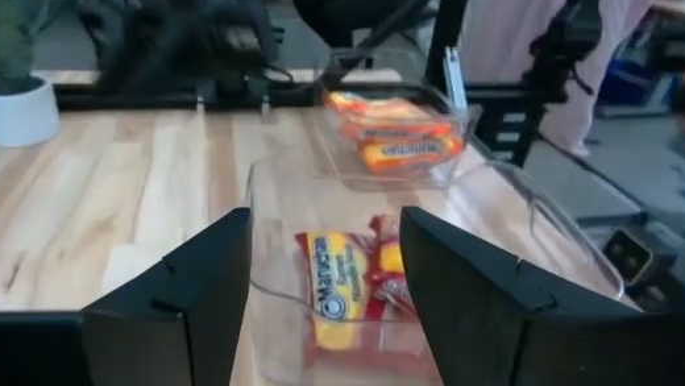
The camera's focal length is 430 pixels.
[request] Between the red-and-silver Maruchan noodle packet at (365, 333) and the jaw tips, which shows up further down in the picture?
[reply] The red-and-silver Maruchan noodle packet at (365, 333).
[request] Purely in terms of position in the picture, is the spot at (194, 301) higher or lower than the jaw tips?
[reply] Lower.
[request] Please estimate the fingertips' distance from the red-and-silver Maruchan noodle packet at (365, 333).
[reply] 263 mm.
